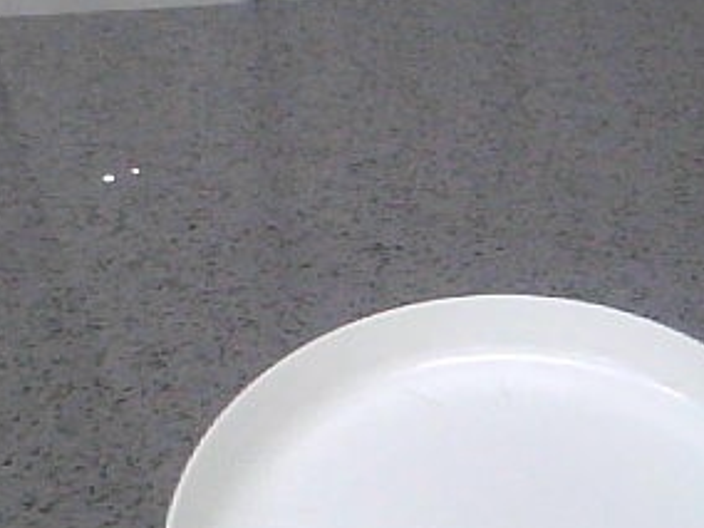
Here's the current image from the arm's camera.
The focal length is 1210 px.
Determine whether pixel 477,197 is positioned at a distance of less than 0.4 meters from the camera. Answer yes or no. no
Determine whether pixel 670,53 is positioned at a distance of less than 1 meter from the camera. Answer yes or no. yes
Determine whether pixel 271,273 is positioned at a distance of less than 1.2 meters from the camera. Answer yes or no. yes
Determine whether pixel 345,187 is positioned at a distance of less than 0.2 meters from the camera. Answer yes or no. no
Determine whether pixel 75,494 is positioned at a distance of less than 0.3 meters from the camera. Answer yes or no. no
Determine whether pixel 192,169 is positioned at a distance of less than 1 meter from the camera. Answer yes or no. yes
